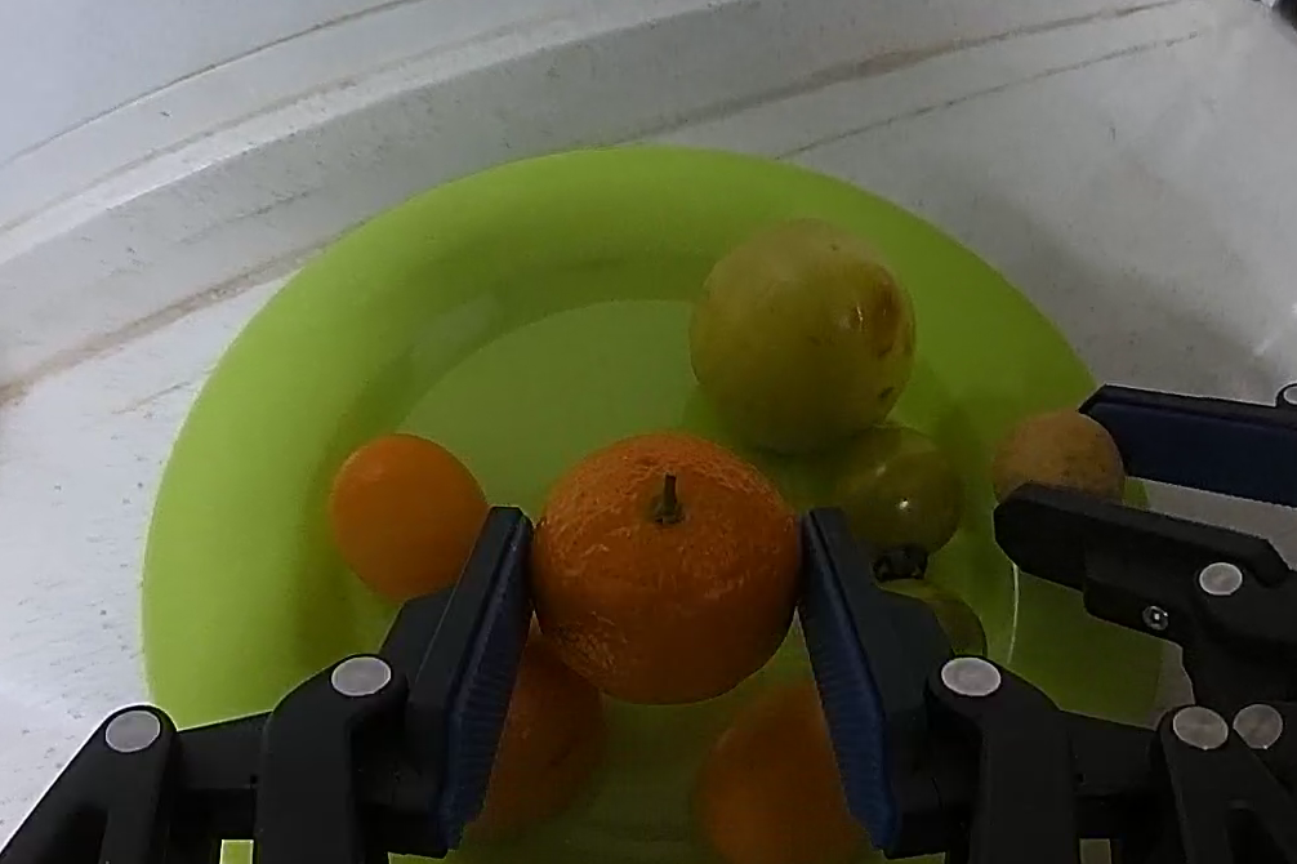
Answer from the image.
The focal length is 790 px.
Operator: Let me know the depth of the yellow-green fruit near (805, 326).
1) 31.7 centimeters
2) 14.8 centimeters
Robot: 2) 14.8 centimeters
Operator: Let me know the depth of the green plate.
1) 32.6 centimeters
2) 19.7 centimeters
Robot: 2) 19.7 centimeters
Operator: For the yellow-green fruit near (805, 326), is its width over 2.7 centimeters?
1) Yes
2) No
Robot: 1) Yes
